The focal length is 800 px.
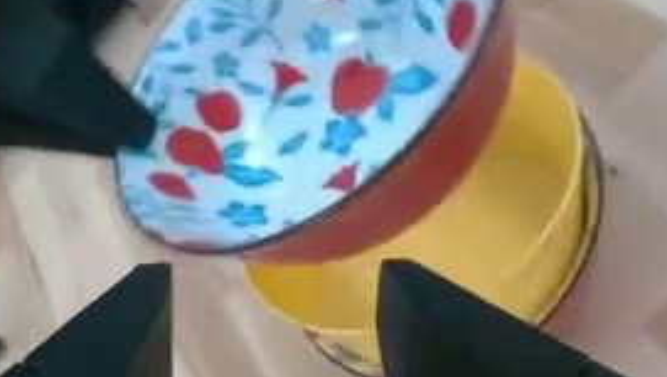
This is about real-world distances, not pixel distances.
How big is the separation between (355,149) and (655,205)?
0.424 ft

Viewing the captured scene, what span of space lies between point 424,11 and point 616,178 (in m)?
0.124

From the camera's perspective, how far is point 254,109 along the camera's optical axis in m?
0.248

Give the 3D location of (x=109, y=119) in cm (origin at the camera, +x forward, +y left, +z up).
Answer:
(22.5, 6.5, 2.0)

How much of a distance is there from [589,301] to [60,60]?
0.200 meters

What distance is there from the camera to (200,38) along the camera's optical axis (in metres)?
0.244

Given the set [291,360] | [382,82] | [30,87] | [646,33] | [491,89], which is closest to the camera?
[491,89]

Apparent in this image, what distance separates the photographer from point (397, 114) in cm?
22.8

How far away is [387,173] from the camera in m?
0.175

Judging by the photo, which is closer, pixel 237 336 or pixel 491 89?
pixel 491 89

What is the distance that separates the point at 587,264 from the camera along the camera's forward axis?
1.001 ft

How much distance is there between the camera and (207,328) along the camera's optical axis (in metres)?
0.402

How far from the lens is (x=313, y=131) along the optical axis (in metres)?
0.239

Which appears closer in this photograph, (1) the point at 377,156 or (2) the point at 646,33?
(1) the point at 377,156

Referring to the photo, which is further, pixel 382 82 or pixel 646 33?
pixel 646 33

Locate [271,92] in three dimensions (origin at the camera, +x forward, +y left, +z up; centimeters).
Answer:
(24.9, 2.0, 3.0)

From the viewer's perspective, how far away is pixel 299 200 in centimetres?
22.4

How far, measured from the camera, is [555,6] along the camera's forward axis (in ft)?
1.183

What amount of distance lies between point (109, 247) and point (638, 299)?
30.5cm

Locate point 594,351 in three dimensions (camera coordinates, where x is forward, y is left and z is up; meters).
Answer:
(0.291, -0.088, -0.055)

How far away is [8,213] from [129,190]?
1.321ft

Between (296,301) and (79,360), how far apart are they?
7.77 inches

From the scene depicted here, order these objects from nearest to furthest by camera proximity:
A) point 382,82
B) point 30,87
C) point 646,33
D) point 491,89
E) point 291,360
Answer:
point 491,89 < point 30,87 < point 382,82 < point 646,33 < point 291,360
